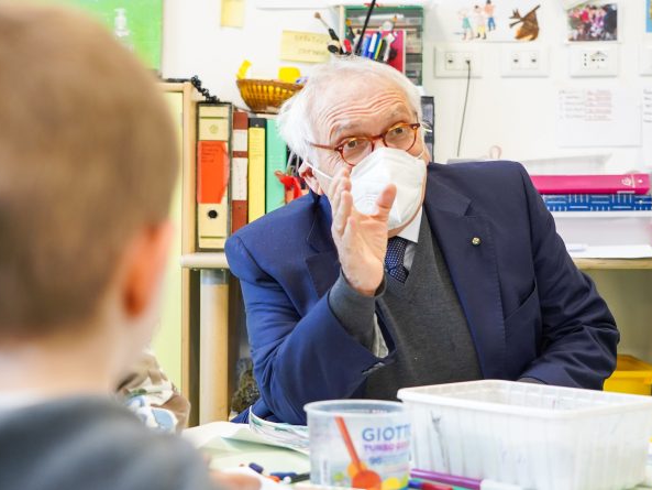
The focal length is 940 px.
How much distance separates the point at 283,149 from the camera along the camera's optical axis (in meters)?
2.72

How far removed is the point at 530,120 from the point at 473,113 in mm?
184

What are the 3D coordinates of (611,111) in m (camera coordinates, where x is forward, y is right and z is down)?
(3.00, 0.90, -0.42)

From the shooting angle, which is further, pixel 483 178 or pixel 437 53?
pixel 437 53

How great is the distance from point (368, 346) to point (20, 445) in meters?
0.93

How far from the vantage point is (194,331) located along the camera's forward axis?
2736 millimetres

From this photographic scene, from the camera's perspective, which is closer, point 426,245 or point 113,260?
point 113,260

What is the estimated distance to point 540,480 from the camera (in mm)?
843

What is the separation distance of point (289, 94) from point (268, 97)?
0.07m

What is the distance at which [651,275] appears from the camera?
303 cm

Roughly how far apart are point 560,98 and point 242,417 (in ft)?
6.21

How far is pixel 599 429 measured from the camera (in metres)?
0.85

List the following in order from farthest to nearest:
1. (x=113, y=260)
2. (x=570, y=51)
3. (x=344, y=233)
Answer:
(x=570, y=51)
(x=344, y=233)
(x=113, y=260)

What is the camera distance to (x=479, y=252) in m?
1.52

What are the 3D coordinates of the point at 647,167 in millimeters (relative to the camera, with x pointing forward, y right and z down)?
(2961, 1002, -240)

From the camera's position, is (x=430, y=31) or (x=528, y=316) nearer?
(x=528, y=316)

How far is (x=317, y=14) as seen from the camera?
119 inches

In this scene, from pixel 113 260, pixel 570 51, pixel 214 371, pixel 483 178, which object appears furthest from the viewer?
pixel 570 51

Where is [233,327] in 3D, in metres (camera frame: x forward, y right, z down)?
(2.85, -0.28, 0.25)

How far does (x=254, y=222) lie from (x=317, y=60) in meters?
1.55

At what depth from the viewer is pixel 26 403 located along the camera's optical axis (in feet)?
1.49

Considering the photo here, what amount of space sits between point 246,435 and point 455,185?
0.69 m

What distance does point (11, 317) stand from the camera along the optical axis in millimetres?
453
